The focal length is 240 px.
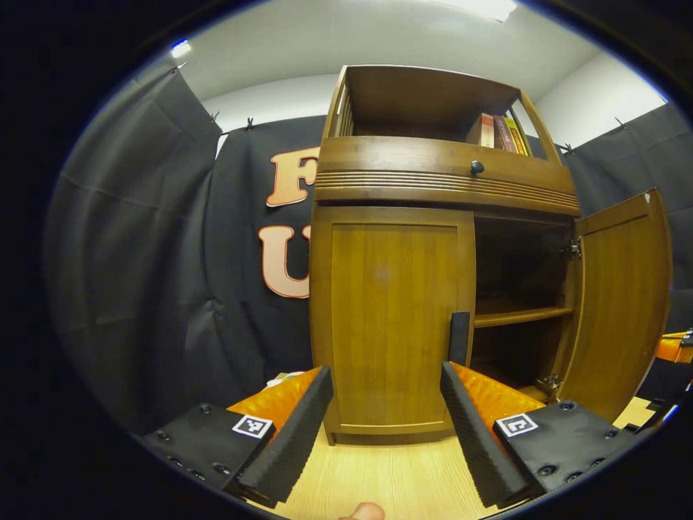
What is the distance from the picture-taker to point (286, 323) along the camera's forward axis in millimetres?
966

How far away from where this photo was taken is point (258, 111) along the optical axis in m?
1.14

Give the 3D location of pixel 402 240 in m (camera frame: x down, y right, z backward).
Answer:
(-0.036, 0.091, -0.369)

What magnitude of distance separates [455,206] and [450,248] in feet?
0.29

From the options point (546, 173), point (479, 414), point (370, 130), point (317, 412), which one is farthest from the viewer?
point (370, 130)

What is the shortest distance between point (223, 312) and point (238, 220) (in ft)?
1.51

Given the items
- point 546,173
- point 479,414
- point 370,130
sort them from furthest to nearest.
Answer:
point 370,130 → point 546,173 → point 479,414

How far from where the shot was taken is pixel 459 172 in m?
0.36

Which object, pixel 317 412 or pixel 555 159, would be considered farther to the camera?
pixel 555 159

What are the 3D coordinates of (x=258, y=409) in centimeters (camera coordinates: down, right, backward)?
(8.0, -4.7, -8.4)

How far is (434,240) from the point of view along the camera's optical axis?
1.196 ft

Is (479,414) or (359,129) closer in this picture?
(479,414)

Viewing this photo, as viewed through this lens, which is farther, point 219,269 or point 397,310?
point 219,269

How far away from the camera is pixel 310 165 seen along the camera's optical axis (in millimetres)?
956

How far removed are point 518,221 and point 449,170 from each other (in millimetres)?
192

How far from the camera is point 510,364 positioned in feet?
1.87

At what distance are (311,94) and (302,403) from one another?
5.486ft

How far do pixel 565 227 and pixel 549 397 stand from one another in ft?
1.73

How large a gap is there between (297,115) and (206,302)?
123.2 cm

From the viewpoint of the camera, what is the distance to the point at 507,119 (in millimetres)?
510

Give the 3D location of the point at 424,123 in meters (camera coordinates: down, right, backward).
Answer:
(-0.646, 0.293, -0.762)

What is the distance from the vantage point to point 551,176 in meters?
0.34

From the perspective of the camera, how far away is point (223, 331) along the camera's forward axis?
852 mm
